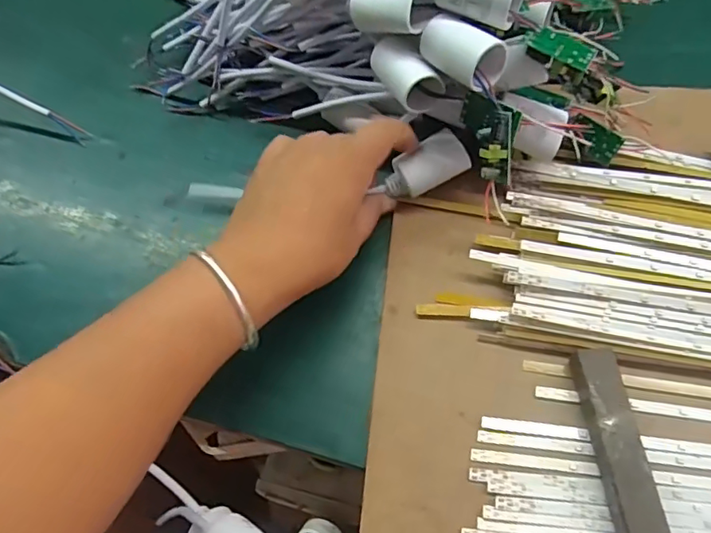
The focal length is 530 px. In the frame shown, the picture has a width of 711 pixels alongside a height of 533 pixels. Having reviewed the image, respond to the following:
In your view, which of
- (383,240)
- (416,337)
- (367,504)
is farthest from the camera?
(383,240)

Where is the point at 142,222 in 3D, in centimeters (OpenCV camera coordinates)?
(-14.2, -3.0, 37.2)

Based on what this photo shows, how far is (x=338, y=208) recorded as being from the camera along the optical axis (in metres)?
0.290

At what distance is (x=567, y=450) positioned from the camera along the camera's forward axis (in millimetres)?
270

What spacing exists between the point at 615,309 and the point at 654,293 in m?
0.023

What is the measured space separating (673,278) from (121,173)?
368 mm

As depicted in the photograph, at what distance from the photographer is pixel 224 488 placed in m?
0.357

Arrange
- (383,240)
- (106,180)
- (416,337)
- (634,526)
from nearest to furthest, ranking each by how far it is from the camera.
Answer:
(634,526) < (416,337) < (383,240) < (106,180)

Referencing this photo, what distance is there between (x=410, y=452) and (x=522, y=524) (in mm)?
65

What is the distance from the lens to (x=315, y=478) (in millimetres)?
351

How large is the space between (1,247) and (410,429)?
0.293 meters

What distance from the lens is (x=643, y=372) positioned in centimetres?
27.8

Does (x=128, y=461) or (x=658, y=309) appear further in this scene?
(x=658, y=309)

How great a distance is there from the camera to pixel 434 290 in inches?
12.55

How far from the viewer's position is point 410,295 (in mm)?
319

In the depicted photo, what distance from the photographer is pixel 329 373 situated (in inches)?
12.17

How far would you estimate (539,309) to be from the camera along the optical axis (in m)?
0.293

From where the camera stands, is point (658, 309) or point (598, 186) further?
point (598, 186)

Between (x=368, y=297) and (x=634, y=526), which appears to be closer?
(x=634, y=526)

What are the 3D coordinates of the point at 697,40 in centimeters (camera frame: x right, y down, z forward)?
(26.6, -17.6, 39.7)

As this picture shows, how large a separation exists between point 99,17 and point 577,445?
1.700ft

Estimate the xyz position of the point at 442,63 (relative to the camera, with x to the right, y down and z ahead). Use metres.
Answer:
(0.048, -0.112, 0.293)

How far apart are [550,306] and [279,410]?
163 mm
